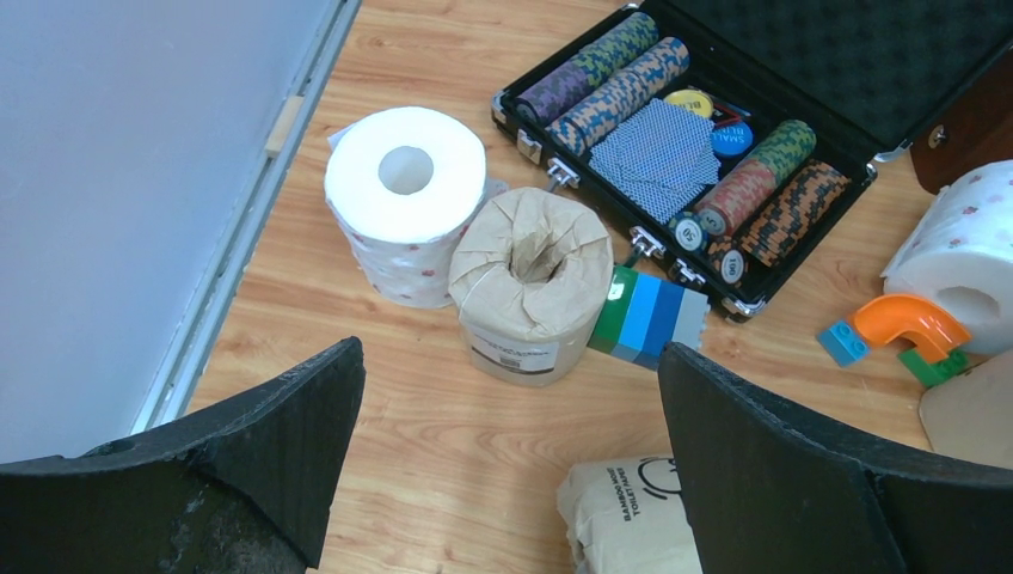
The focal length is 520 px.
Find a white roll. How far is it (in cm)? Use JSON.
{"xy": [406, 166], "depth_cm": 35.6}
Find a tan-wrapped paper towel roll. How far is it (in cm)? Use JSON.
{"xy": [533, 260], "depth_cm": 33.9}
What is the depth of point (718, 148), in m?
0.49
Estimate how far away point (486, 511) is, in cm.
36.6
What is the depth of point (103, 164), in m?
0.35
